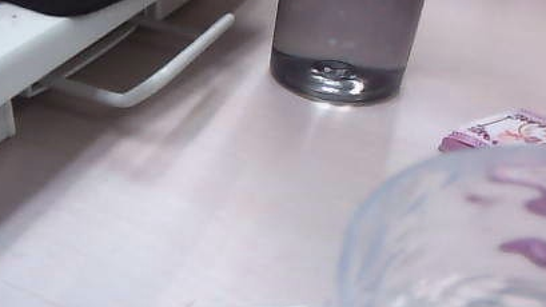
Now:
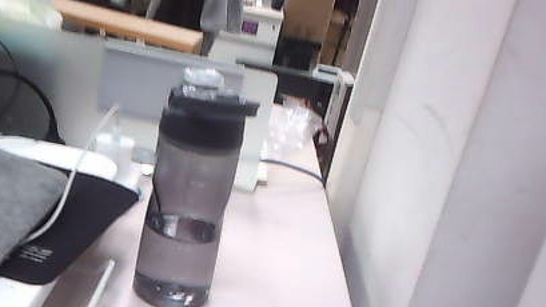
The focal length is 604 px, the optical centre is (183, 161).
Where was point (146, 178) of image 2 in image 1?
out of view
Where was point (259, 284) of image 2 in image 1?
[499, 76]
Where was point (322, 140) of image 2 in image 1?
out of view
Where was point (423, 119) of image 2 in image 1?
out of view
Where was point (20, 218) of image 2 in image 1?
out of view
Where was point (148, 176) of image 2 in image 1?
out of view
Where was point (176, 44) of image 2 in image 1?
out of view
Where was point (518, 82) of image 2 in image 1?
out of view
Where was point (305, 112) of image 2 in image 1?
out of view
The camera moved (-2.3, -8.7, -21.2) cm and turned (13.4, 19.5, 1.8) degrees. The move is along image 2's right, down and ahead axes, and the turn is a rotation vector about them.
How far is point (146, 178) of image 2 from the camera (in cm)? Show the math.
Same point in image 1: out of view, so can't triangulate
Depth ≈ 79.2 cm
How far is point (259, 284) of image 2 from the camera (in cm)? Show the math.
Same point in image 1: (499, 76)
Lens distortion: small
Without the rotation = (499, 76) rotated by (-13.4, -19.5, -1.8) degrees = (267, 215)
Shift in y = 215 - 284 = -69 px
Pixels from centre = 215 - 161 = 54 px
Depth = (focal length · move down - pixels from centre · move ahead) / shift = (604 · (-8.7) - 54 · (-21.2)) / (-69) = (-5254.8 - (-1144.8)) / (-69) = -4110 / (-69) = 59.6 cm
